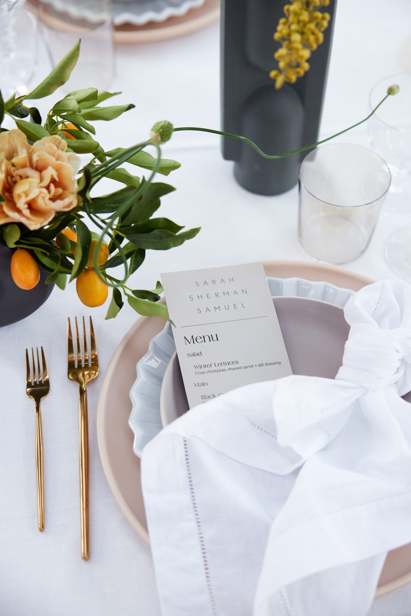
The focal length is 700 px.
what length is the clear glass tumbler at x=340, y=201
Report lengths in cm. Round it. Return JSON. -> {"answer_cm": 11}
which is nearer, the clear glass tumbler at x=340, y=201 or the white scalloped plate at x=167, y=348
Return JSON. -> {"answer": "white scalloped plate"}
Ignore everything else; how wide is the menu card? Report lengths in cm. Round it. Return JSON. -> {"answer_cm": 9}
Please work out how wide the clear glass tumbler at x=340, y=201 is. Report lengths in cm. Round it. Return JSON. -> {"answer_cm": 7}
